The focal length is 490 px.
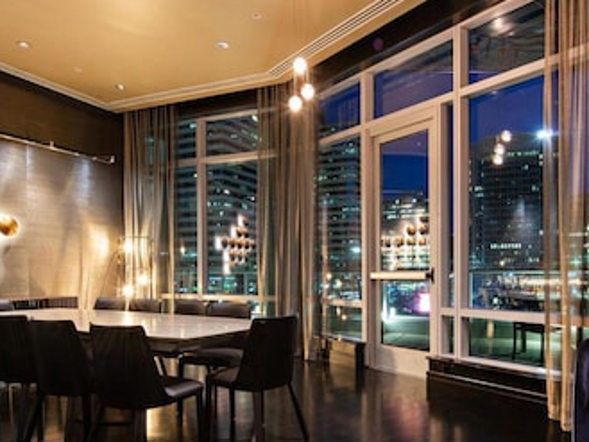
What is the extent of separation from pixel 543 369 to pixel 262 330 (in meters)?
2.39

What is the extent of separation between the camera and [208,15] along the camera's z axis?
5.09 meters

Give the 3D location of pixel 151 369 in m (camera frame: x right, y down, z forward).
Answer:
(-0.74, 0.79, 2.60)

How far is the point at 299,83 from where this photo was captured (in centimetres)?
610

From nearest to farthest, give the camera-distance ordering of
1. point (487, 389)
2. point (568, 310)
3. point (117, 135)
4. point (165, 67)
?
point (568, 310) < point (487, 389) < point (165, 67) < point (117, 135)

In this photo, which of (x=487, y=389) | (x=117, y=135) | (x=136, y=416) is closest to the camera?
(x=136, y=416)

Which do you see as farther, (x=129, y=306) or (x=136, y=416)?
(x=129, y=306)

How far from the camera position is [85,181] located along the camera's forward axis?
7469mm

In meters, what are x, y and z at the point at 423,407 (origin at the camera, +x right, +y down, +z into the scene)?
(1.07, 1.54, 3.86)

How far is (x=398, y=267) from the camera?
5.33 m

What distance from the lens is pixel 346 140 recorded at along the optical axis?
242 inches

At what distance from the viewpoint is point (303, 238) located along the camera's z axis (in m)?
6.19

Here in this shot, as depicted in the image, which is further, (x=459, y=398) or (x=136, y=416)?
(x=459, y=398)

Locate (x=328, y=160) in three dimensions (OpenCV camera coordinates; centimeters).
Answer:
(46, -74, 636)

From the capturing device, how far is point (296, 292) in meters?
6.25

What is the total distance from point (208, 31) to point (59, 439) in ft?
13.3

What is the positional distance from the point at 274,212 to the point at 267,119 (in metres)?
1.22

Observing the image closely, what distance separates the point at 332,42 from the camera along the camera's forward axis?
18.0 feet

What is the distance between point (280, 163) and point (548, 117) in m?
3.58

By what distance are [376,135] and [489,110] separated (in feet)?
4.67

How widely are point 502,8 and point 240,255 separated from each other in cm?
451

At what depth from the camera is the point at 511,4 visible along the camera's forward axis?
14.0 ft

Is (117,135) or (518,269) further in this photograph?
(117,135)
